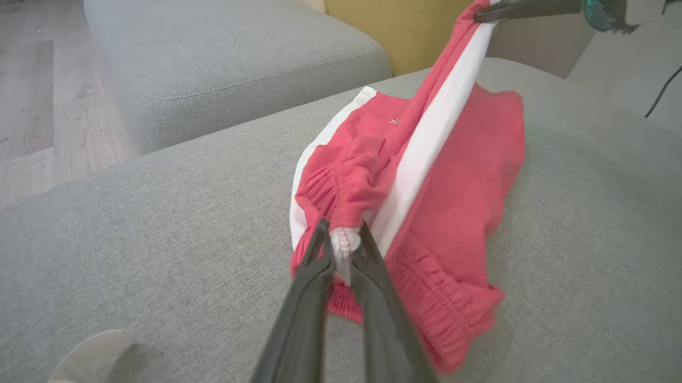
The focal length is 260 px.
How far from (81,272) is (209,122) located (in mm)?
323

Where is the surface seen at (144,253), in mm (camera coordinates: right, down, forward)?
(-132, 34, 170)

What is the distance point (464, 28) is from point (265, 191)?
22.8 cm

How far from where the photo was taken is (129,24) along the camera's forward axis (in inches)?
21.30

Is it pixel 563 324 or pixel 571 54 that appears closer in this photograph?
pixel 563 324

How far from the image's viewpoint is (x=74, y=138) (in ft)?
2.67

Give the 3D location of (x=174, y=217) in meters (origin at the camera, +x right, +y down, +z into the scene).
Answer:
(-0.125, 0.010, 0.192)

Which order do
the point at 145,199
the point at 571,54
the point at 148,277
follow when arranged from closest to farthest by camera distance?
the point at 148,277 → the point at 145,199 → the point at 571,54

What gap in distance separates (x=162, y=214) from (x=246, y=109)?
310mm

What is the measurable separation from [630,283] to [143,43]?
75.5cm

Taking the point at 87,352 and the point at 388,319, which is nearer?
the point at 388,319

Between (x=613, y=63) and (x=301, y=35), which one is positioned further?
(x=613, y=63)

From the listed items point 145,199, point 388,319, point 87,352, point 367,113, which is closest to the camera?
point 388,319

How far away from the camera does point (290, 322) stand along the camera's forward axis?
63 mm

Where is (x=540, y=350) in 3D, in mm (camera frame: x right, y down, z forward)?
(118, 87, 148)

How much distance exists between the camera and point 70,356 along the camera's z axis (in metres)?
0.11

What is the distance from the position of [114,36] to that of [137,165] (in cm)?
51.7

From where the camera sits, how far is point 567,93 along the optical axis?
1.342 feet

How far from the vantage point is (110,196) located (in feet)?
0.69

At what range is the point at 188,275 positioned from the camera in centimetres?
16.1

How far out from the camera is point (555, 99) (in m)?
0.38

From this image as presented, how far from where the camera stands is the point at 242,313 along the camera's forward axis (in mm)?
148

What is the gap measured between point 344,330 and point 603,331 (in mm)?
170
